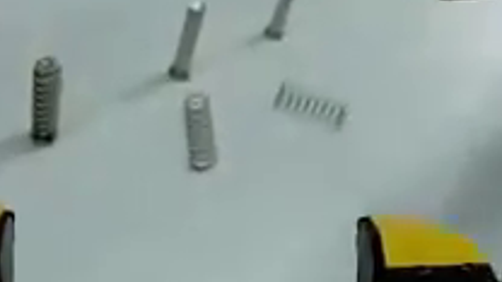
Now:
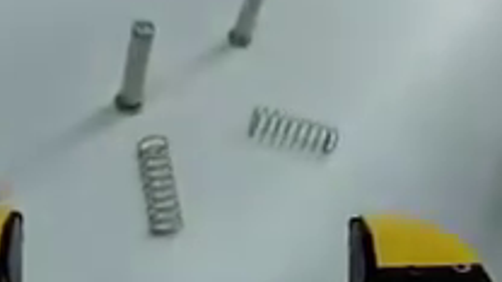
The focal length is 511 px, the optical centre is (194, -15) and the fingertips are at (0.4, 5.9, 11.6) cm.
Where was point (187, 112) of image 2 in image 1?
[226, 83]
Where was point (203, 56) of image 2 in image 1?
[243, 42]
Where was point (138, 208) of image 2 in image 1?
[181, 148]
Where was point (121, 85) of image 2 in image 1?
[175, 57]
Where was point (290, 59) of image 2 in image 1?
[316, 51]
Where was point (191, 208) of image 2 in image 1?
[224, 150]
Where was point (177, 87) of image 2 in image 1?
[219, 64]
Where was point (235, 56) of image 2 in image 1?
[269, 46]
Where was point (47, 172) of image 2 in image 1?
[109, 116]
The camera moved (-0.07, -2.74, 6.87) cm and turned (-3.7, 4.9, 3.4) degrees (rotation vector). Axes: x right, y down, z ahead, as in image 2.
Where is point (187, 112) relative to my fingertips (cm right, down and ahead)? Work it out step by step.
In image 1: (226, 83)
Lens distortion: small
Without the rotation = (226, 83) rotated by (3.7, -4.9, -3.4) degrees = (187, 48)
Shift in y = 48 - 112 = -64 px
Pixels from centre = 48 - (-15) = 63 px
Depth = (focal length × move down - pixels from centre × move ahead) / shift = (511 × (-2.74) - 63 × 6.87) / (-64) = (-1400.14 - 432.81) / (-64) = -1832.95 / (-64) = 28.6 cm
Right of the camera ≈ -0.4 cm
Down from the camera ≈ 7.3 cm
Offset = (right, down, depth) - fingertips = (-0.4, 7.3, 28.6) - (0.4, 5.9, 11.6) = (-0.8, 1.4, 17.0) cm
Would the fingertips close on that exact spot? no
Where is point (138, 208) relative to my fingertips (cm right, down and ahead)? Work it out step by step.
In image 1: (181, 148)
Lens distortion: too large to triangulate
Estimated depth ≈ 22.8 cm
Right of the camera ≈ -2.7 cm
Down from the camera ≈ 10.7 cm
Offset = (right, down, depth) - fingertips = (-2.7, 10.7, 22.8) - (0.4, 5.9, 11.6) = (-3.1, 4.8, 11.2) cm
Would the fingertips close on that exact spot? no
